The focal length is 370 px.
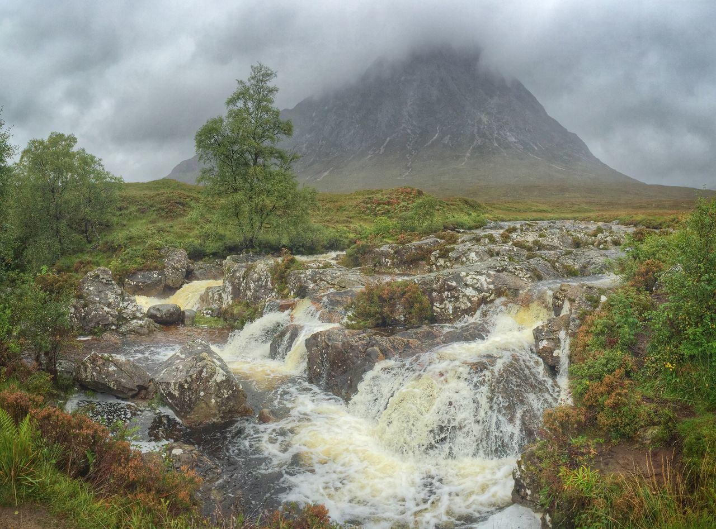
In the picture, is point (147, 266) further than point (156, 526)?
Yes

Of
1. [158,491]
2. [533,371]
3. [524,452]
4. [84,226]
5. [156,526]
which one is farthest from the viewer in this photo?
[84,226]

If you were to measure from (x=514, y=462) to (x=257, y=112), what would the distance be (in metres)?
35.8

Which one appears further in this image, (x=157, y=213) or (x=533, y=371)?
(x=157, y=213)

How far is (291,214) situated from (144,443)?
26.8m

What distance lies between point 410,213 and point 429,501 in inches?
1368

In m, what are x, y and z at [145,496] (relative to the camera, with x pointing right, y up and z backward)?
(-3.92, -4.29, -6.79)

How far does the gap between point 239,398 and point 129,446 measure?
18.5 feet

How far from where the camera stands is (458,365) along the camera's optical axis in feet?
43.7

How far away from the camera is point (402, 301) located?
18.8m

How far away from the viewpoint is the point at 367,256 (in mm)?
30875

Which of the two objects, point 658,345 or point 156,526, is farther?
point 658,345

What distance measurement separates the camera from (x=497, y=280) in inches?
768

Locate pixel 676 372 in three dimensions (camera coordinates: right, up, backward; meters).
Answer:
(7.78, -2.65, -9.02)

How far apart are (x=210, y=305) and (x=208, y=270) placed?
8229 mm

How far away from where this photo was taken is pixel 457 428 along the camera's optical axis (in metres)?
11.6

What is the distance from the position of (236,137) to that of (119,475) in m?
32.6

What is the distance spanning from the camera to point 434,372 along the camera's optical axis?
43.5ft

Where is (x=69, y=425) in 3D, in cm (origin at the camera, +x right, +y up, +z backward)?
(-597, -334, -762)

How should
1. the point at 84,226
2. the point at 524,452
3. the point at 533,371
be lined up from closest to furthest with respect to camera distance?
the point at 524,452 → the point at 533,371 → the point at 84,226

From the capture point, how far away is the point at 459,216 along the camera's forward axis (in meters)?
52.2

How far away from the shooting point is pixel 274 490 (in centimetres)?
992

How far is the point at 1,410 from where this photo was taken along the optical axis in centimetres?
705
